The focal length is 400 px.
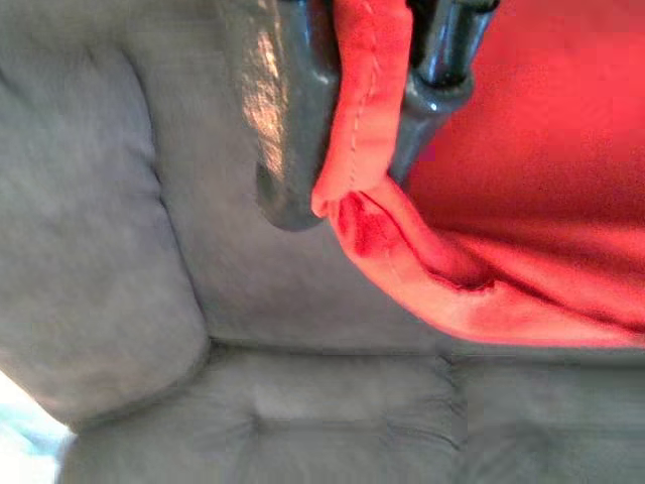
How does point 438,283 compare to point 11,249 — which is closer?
point 438,283

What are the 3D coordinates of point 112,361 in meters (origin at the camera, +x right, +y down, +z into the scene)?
(-0.276, 0.154, 0.510)

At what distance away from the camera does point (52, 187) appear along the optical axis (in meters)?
0.33

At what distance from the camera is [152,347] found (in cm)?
54.0

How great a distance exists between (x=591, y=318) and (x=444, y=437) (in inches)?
31.94

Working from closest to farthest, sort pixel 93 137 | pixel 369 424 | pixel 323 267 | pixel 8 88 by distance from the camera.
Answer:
pixel 8 88, pixel 93 137, pixel 323 267, pixel 369 424

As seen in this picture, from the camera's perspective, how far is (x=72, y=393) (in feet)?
1.75

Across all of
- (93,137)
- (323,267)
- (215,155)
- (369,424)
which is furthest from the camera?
(369,424)

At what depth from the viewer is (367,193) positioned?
0.212 feet

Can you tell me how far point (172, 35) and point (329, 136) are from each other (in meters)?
0.39

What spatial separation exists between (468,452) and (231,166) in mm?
724

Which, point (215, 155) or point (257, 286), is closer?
point (215, 155)

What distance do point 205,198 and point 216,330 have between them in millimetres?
299

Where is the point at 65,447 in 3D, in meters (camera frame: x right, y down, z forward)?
(-0.453, 0.355, 0.684)

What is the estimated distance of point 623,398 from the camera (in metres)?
0.82

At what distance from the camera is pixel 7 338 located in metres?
0.42

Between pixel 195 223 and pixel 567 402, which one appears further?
pixel 567 402

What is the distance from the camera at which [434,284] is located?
6.8 centimetres

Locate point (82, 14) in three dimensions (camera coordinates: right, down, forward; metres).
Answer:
(-0.235, -0.218, 0.378)

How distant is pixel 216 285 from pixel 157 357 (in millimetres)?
140

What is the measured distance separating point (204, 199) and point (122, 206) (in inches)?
3.19

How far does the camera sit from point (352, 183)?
6.1cm

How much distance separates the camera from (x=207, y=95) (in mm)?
372
